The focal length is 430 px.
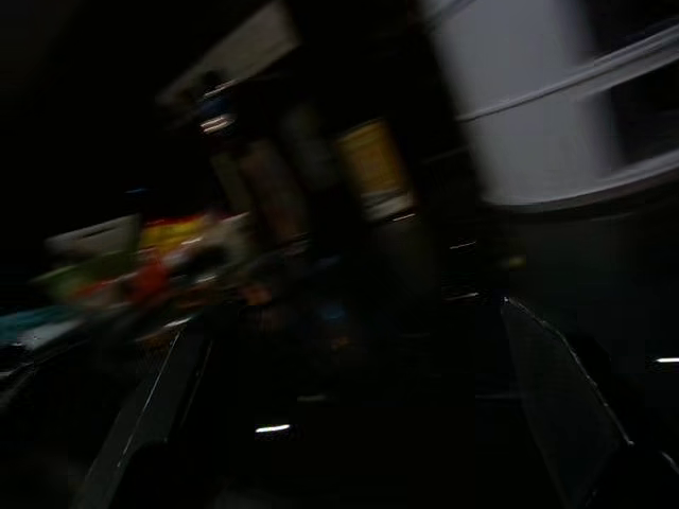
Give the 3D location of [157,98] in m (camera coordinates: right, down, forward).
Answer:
(-0.376, -0.313, 0.896)

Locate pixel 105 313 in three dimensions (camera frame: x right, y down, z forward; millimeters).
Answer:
(-377, 105, 696)

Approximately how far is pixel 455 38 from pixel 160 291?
0.529 m

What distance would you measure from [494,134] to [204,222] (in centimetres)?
54.4

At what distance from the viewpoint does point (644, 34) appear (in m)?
0.340

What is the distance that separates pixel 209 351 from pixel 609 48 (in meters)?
0.398

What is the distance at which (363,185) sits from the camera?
2.057 feet

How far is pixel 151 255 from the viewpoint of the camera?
77.5 cm

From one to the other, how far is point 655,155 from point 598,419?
391 mm

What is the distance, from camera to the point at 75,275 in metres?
0.844

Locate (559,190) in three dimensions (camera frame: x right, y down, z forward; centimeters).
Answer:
(19.9, -5.3, 38.7)

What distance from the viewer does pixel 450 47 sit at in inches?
16.52

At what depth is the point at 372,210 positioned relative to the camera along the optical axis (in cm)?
63.5

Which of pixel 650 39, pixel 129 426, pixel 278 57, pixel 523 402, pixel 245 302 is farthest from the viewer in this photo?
pixel 278 57

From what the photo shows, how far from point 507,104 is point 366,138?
0.251 m

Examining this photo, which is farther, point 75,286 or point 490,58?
point 75,286

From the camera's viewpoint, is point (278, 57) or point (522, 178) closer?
point (522, 178)

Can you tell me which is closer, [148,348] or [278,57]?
[148,348]

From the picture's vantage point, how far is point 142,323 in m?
0.602

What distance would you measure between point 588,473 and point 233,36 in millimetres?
823

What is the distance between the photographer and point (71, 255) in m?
0.864

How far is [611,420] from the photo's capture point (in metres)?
0.065

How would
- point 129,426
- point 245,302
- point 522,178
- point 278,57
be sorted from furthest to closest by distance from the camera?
point 278,57 → point 245,302 → point 522,178 → point 129,426
